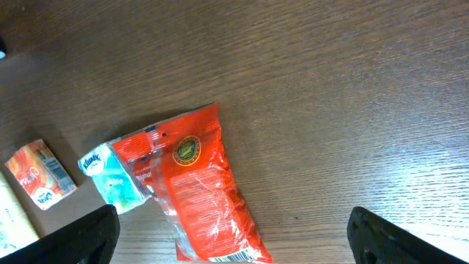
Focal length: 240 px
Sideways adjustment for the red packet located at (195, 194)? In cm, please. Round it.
3 cm to the left to line up with the red packet located at (195, 194).
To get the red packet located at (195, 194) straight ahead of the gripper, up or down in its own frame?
In the end effector's frame, the vertical direction toward the red packet located at (195, 194) is down.
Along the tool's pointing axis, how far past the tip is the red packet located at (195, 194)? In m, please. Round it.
0.10 m more.
